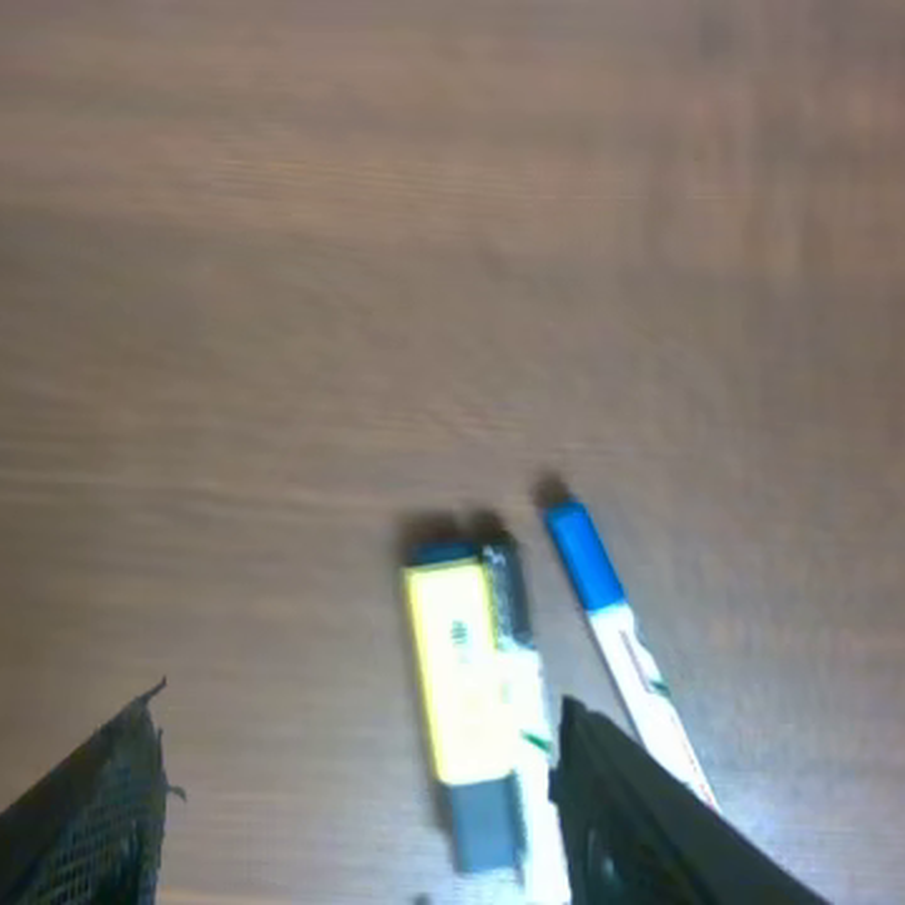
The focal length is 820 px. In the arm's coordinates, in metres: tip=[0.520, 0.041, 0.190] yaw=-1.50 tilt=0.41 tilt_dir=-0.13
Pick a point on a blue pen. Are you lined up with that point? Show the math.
Blue pen: pixel (632, 664)
Spot straight below the gripper: (320, 531)
Offset right in the image: about 0.111 m
Offset up in the image: about -0.047 m
Image right, in the arm's axes = (cos(yaw), sin(yaw)) = (cos(-1.50), sin(-1.50)) = (0.071, -0.997)
Image up, in the arm's axes = (-sin(yaw), cos(yaw)) = (0.997, 0.071)
Move = offset right * image right + offset up * image up = 0.111 * (0.071, -0.997) + (-0.047) * (0.997, 0.071) = (-0.039, -0.114) m
Target = tip + move = (0.520, 0.041) + (-0.039, -0.114) = (0.481, -0.073) m
Distance to move = sqrt((-0.039)^2 + (-0.114)^2) = 0.120 m
Lined up (within 0.02 m)? 0.120 >= 0.02, so no
